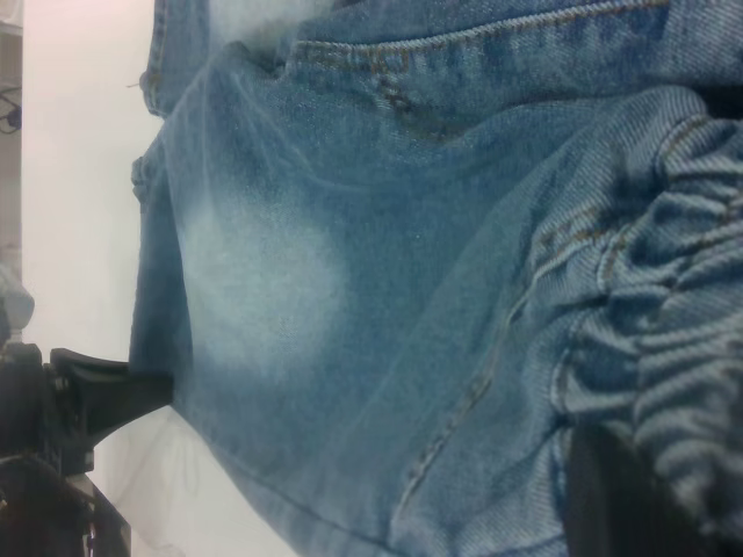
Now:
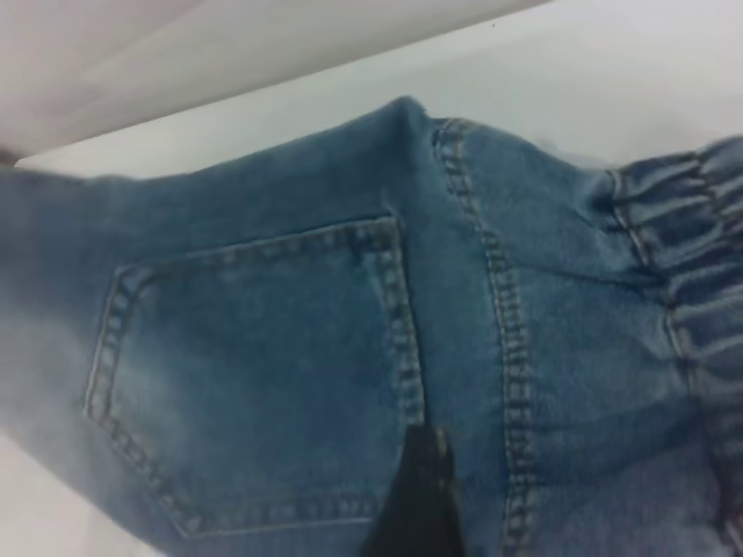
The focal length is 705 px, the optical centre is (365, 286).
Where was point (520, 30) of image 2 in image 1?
out of view
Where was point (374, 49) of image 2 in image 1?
out of view
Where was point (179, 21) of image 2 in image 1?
out of view
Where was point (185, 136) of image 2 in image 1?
out of view
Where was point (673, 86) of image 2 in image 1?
out of view
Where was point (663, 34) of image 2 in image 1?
out of view
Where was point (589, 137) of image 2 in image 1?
out of view
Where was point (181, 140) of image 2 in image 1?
out of view
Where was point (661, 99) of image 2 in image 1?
out of view
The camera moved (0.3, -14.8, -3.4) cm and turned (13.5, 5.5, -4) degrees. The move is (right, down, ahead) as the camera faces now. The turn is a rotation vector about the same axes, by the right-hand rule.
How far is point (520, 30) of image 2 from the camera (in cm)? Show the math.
Same point in image 1: out of view, so can't triangulate
Depth by eye ≈ 33.5 cm
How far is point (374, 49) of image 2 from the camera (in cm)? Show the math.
Same point in image 1: out of view, so can't triangulate
Depth by eye ≈ 43.9 cm
